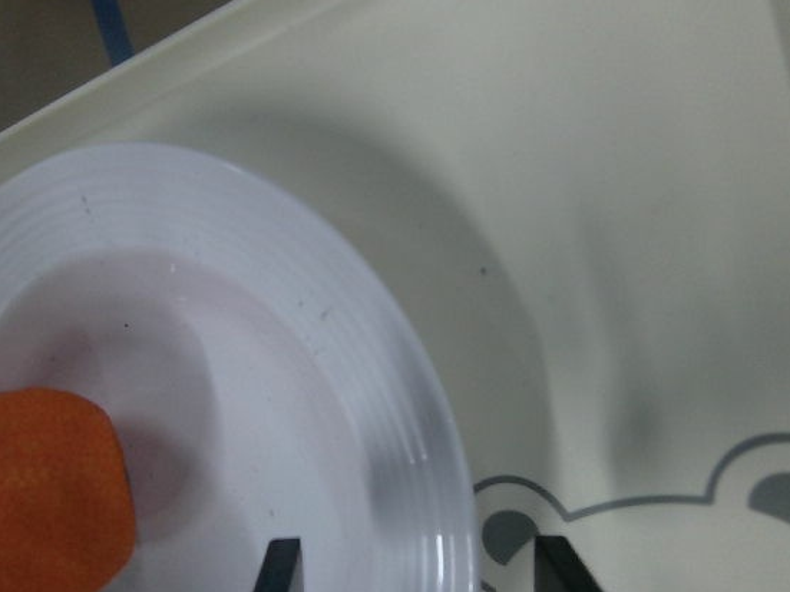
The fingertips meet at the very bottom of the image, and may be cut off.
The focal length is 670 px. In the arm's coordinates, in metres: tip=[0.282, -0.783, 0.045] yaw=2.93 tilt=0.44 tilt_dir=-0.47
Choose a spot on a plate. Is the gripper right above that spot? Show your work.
Plate: at (145, 278)
Where the gripper would land: (439, 550)
Error right in the picture ≈ -0.092 m
Error up in the picture ≈ 0.076 m
Picture right, in the arm's axes = (cos(yaw), sin(yaw)) = (cos(2.93), sin(2.93)) = (-0.978, 0.210)
Picture up, in the arm's axes = (-sin(yaw), cos(yaw)) = (-0.210, -0.978)
Move = error right · picture right + error up · picture up = -0.092 · (-0.978, 0.210) + 0.076 · (-0.210, -0.978) = (0.074, -0.094) m
New position = tip + move = (0.282, -0.783) + (0.074, -0.094) = (0.356, -0.877) m
Distance to move = √(0.074² + (-0.094)²) = 0.120 m
Lined up (within 0.02 m)? 0.120 ≥ 0.02, so no
